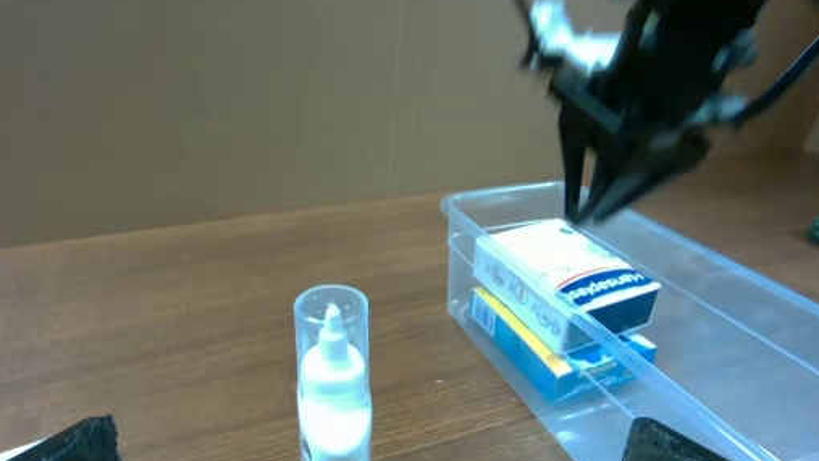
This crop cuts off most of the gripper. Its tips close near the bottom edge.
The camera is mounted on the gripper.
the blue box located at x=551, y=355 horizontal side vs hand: right
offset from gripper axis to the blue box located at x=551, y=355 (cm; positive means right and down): 10.8, 12.1
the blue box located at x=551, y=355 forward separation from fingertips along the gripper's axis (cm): 19.1
